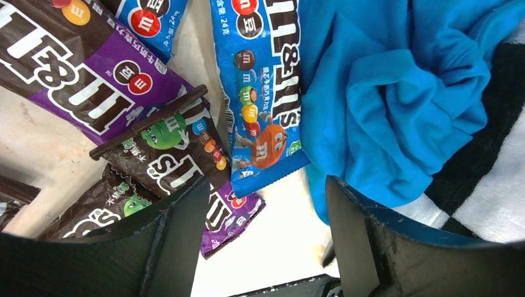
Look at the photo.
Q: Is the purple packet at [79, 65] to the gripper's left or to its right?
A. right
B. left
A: B. left
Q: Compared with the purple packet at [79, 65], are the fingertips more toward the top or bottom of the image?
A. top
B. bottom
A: B. bottom
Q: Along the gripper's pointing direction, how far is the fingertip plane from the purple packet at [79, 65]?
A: 0.5 inches
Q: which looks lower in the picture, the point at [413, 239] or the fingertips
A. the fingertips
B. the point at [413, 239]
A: B. the point at [413, 239]
